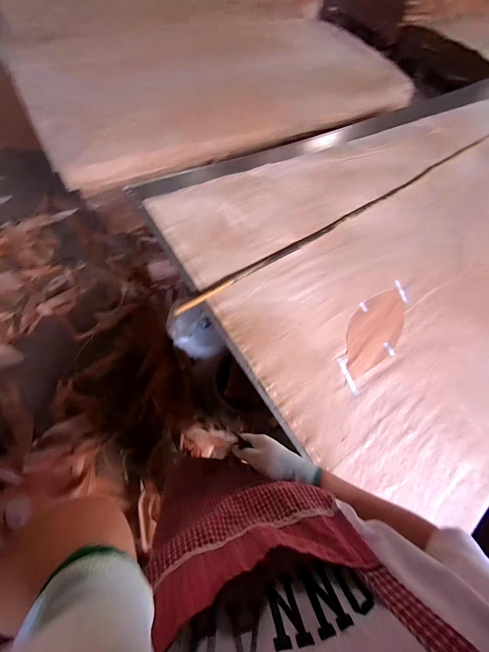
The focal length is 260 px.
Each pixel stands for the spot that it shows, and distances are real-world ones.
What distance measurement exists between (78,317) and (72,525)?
1023mm

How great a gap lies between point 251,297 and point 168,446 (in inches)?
36.22

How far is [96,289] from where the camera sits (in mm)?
1569

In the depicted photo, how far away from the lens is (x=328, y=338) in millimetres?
711

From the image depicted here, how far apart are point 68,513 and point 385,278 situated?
1631 millimetres

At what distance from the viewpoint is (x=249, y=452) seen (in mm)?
465

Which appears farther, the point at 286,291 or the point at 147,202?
the point at 147,202

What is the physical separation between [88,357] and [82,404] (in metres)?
0.258

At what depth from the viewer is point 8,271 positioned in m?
1.643

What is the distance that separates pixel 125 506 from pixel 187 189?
1.382 meters

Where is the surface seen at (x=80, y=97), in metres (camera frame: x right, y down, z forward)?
(-0.979, -1.364, 1.559)

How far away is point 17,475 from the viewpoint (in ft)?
3.757

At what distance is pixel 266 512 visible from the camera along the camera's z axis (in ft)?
1.034

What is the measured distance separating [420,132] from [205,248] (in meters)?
1.340

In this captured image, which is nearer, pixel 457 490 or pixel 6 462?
pixel 457 490

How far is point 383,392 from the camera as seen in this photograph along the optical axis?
2.162 ft

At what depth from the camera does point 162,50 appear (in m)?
1.918

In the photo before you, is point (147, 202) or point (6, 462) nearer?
point (147, 202)

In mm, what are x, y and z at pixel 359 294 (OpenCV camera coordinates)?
(351, -96, 799)

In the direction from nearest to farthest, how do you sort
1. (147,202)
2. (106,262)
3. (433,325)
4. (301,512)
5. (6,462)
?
(301,512) → (433,325) → (147,202) → (6,462) → (106,262)

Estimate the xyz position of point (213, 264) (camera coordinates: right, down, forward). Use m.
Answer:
(-0.093, -0.182, 0.772)

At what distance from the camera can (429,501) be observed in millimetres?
572

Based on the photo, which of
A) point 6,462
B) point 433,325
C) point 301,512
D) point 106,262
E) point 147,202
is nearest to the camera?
point 301,512
